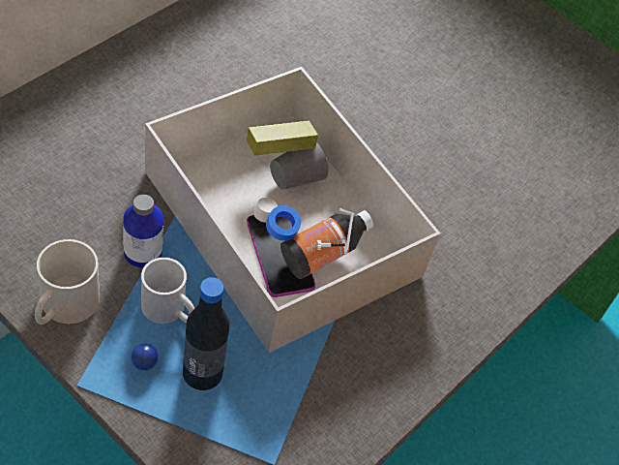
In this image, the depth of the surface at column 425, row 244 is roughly 160 centimeters.
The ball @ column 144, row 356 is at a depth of 150 centimeters.
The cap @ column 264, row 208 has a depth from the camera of 169 centimeters.
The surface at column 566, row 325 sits 257 centimeters from the camera.
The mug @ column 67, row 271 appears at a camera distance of 160 centimeters.
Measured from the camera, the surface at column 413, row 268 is 165 centimeters away.
